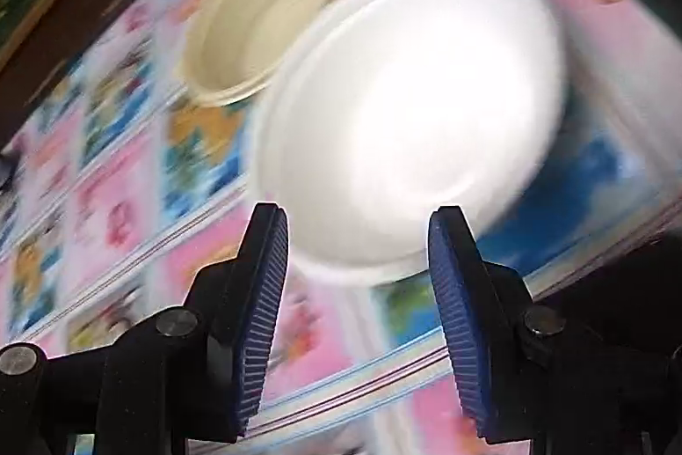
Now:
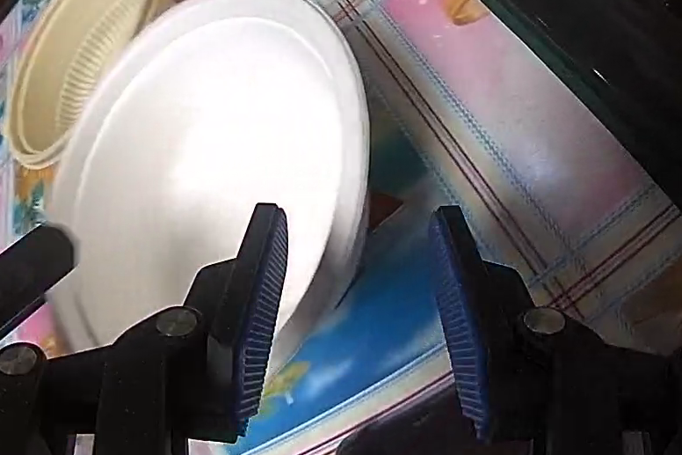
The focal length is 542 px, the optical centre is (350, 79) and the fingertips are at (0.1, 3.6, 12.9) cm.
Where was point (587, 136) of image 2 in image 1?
out of view
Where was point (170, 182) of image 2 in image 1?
[354, 123]
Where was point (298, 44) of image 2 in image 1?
[498, 0]
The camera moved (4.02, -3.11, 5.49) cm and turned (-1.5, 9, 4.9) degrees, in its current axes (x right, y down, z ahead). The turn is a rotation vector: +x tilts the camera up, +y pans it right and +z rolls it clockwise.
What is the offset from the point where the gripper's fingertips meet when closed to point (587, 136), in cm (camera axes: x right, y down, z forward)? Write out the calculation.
Same point in image 1: out of view, so can't triangulate
Depth ≈ 15.4 cm
Right of the camera ≈ 7.3 cm
Down from the camera ≈ 1.8 cm
Offset = (right, down, depth) − fingertips = (7.3, 1.8, 15.4) − (0.1, 3.6, 12.9) = (7.2, -1.8, 2.5) cm
Between the fingers? no
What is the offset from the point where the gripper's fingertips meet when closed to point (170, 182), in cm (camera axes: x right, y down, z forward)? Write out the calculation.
Same point in image 1: (354, 123)
Lens distortion: too large to triangulate
Depth ≈ 20.0 cm
Right of the camera ≈ -7.0 cm
Down from the camera ≈ 4.0 cm
Offset = (right, down, depth) − fingertips = (-7.0, 4.0, 20.0) − (0.1, 3.6, 12.9) = (-7.1, 0.4, 7.1) cm
Between the fingers? no
